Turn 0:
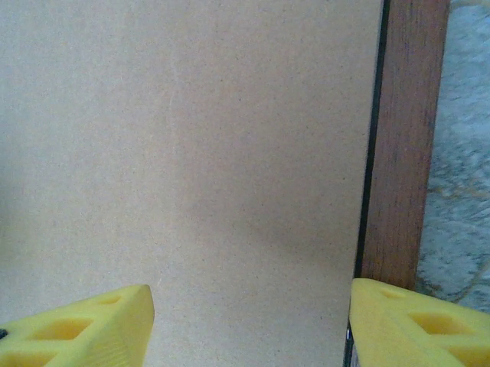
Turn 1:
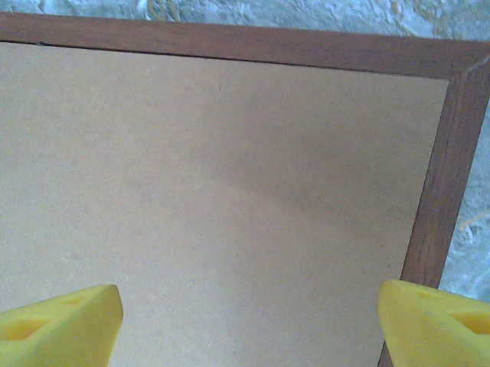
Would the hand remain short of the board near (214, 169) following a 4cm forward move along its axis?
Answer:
Yes.
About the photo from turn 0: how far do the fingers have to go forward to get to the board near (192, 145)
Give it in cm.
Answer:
7.3
